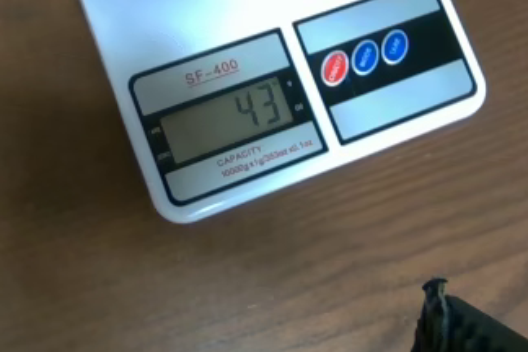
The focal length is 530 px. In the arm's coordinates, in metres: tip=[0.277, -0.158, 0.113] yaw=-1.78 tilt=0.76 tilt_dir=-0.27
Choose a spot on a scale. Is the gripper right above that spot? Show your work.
Scale: at (287, 56)
Where the gripper would land: (177, 311)
Gap right in the picture ≈ 0.043 m
Gap up in the picture ≈ 0.102 m
Picture right, in the arm's axes = (cos(yaw), sin(yaw)) = (cos(-1.78), sin(-1.78)) = (-0.208, -0.978)
Picture up, in the arm's axes = (-sin(yaw), cos(yaw)) = (0.978, -0.208)
Move = gap right × picture right + gap up × picture up = 0.043 × (-0.208, -0.978) + 0.102 × (0.978, -0.208) = (0.091, -0.063) m
Target = tip + move = (0.277, -0.158) + (0.091, -0.063) = (0.368, -0.221) m
Distance to move = √(0.091² + (-0.063)²) = 0.111 m
Lined up (within 0.02 m)? 0.111 ≥ 0.02, so no
